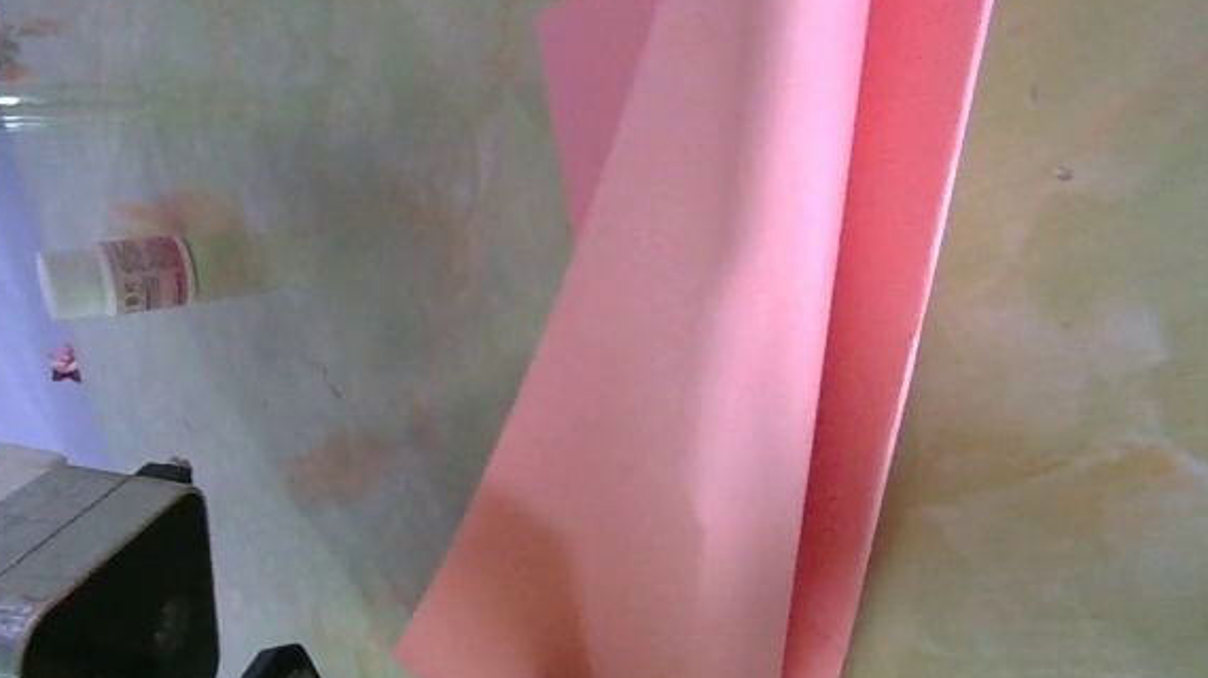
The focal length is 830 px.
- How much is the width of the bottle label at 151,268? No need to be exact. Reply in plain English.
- 1 inch wide.
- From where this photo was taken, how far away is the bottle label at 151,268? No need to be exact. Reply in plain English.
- About 12 inches from the camera.
